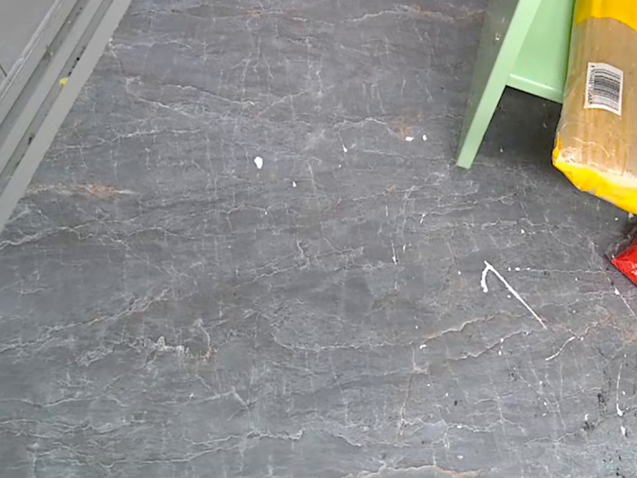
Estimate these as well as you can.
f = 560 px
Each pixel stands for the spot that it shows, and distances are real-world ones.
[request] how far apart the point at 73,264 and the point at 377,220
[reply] Around 21.6cm.
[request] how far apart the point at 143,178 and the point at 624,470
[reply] Around 41.6cm.
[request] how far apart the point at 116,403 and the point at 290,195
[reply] Around 17.8cm.
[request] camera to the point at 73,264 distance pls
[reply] Around 43.9cm.
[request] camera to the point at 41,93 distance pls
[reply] Around 51.9cm.
